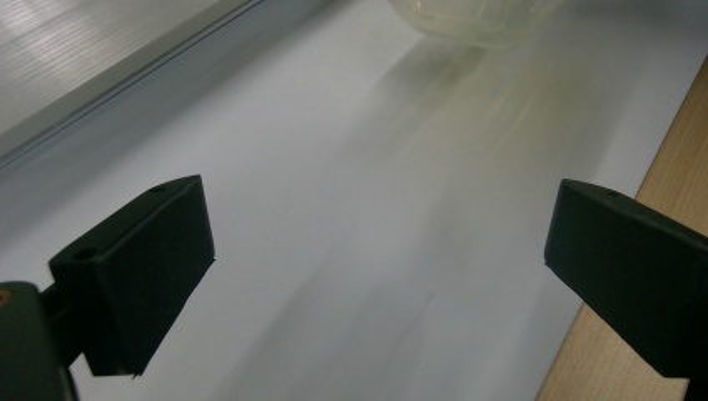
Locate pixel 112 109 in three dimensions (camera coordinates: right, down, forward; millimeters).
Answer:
(-128, -48, 191)

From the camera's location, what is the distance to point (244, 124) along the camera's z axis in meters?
0.18

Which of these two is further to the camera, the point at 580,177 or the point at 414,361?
the point at 580,177

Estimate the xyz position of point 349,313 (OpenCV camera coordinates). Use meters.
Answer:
(-0.002, 0.041, 0.132)

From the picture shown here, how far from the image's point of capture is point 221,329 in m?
0.13

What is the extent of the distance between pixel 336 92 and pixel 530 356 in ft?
0.49

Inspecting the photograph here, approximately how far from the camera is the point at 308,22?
0.23m

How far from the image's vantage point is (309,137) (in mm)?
178

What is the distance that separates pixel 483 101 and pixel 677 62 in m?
0.12

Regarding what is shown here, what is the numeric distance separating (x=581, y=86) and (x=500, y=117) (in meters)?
0.05

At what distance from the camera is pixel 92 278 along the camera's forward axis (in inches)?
2.40

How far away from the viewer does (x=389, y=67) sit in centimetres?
20.3

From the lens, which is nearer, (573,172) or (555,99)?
(573,172)

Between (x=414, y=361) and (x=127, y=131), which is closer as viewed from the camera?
(x=414, y=361)

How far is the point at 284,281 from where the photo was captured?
139mm

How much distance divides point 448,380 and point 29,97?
226 millimetres

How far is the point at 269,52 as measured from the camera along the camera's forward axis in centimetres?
21.3
